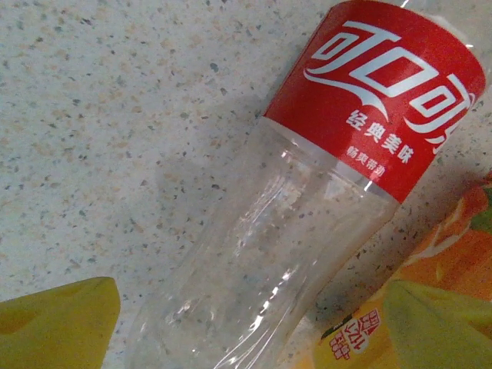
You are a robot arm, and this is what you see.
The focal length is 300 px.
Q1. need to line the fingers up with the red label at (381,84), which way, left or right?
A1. right

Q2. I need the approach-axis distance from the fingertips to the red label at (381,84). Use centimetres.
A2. 2.1 cm

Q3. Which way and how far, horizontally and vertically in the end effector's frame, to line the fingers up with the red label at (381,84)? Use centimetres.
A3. right: 3.7 cm, up: 6.0 cm

